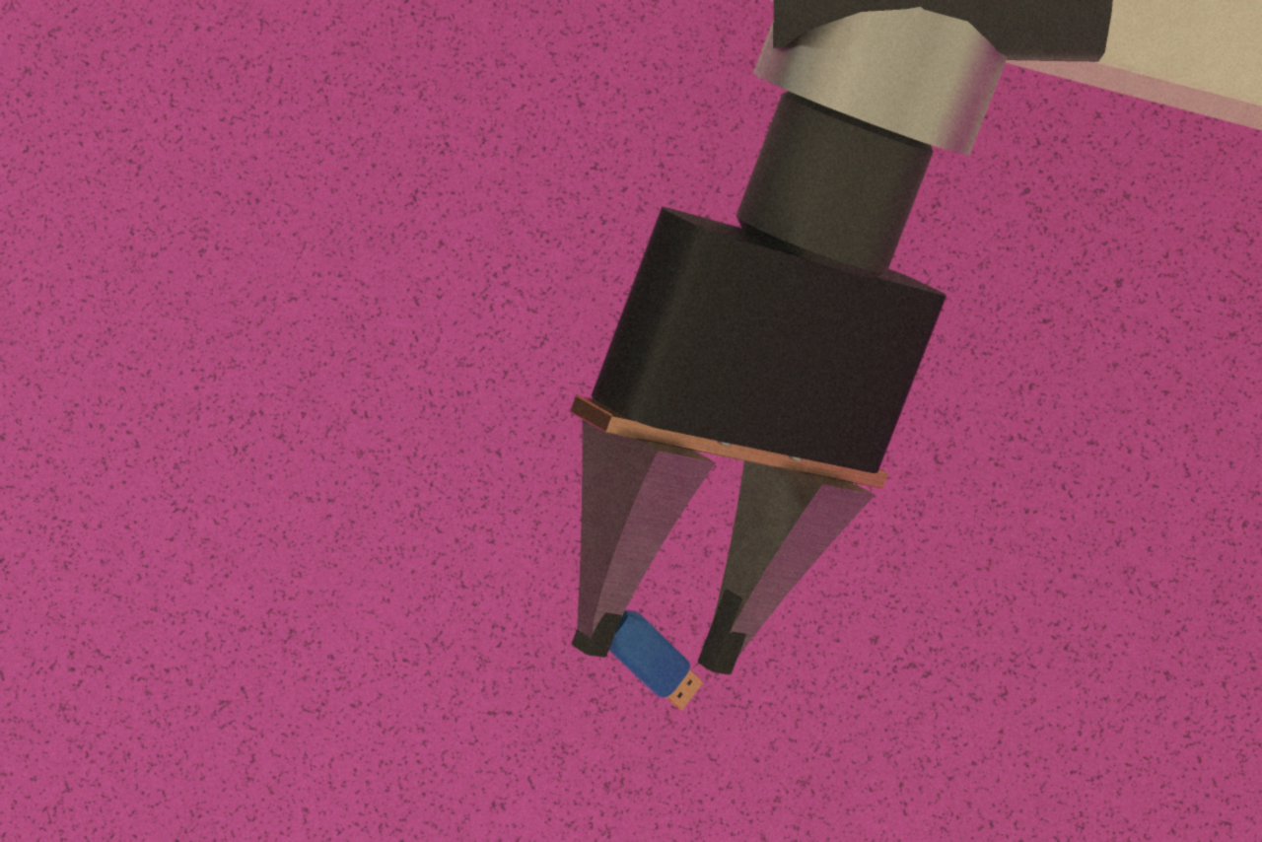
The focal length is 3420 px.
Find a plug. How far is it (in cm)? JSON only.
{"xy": [654, 660], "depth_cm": 111.7}
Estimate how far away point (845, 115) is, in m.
1.072
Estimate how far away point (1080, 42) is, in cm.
106.6
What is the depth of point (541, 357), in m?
2.186
